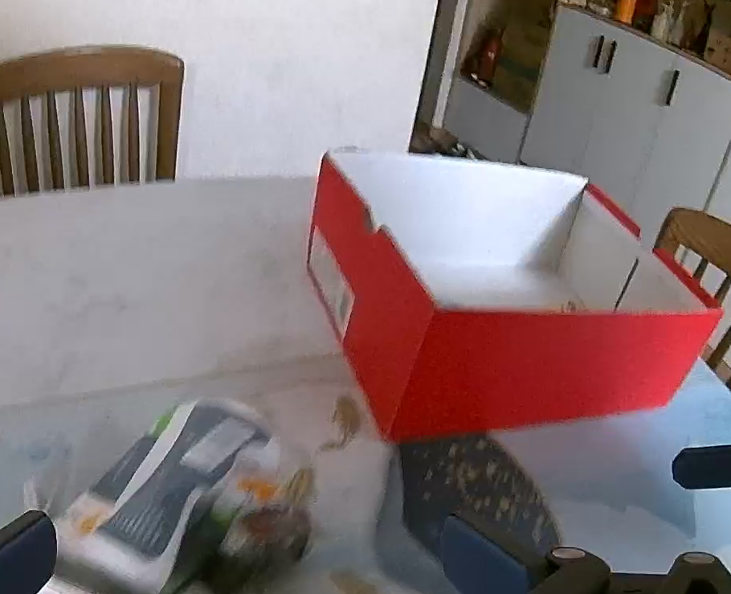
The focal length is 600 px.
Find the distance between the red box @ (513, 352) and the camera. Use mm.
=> 365 mm.
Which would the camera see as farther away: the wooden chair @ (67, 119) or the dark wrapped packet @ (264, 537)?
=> The wooden chair.
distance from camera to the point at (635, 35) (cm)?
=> 213 cm.
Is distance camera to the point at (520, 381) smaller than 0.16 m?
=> Nope.
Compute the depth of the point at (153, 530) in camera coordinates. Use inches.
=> 9 in.
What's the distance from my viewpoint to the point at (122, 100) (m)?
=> 1.12 m.
